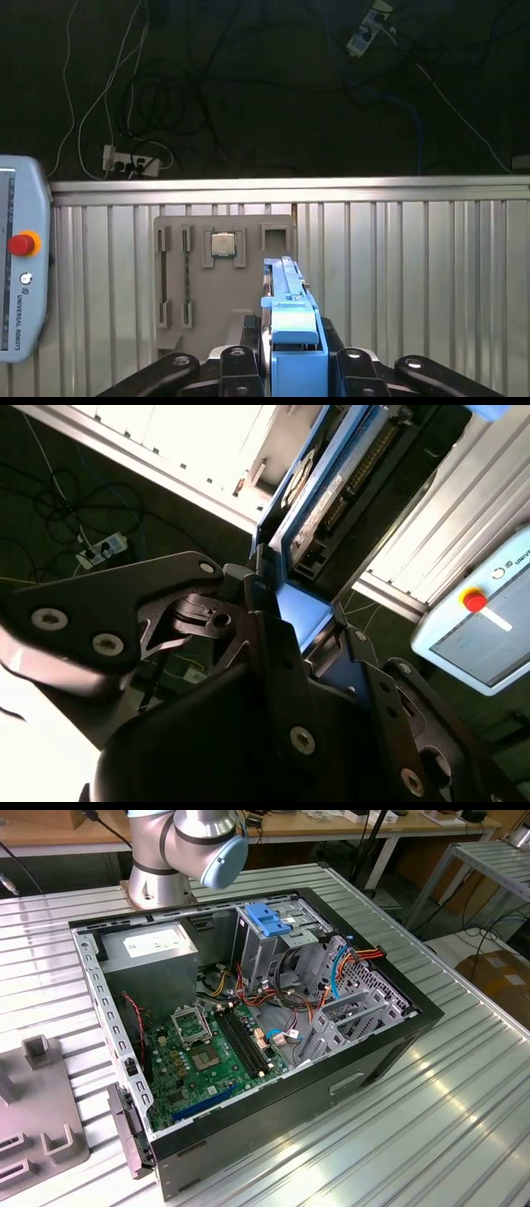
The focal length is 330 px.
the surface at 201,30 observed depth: 131.3 centimeters
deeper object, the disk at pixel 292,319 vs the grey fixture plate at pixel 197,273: the grey fixture plate
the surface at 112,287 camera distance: 49.6 centimeters
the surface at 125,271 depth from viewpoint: 49.4 centimeters
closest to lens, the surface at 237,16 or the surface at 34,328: the surface at 34,328
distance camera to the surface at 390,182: 49.1 centimeters
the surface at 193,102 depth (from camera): 131.8 centimeters
